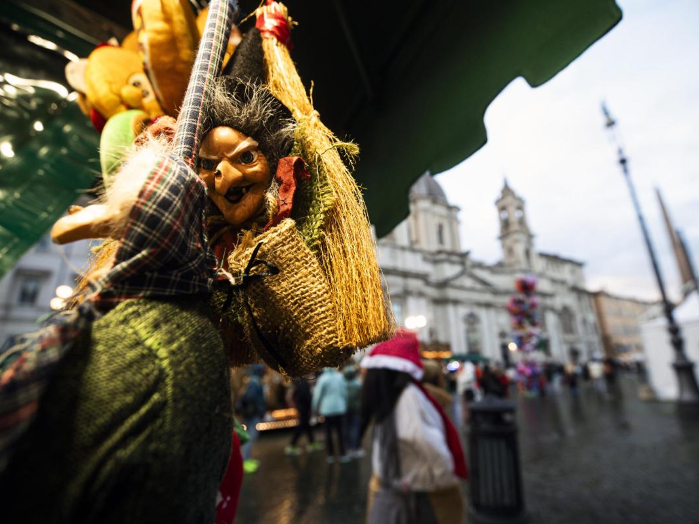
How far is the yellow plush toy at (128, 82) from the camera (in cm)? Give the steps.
Edges: (85, 93), (154, 93)
True size ≈ 27.0 cm
Size in the image = 154 − 85 = 69 px
Focal length ≈ 350 px
Depth = focal length × true size ÷ size in the image = 350 × 27.0 ÷ 69 = 137.0 cm
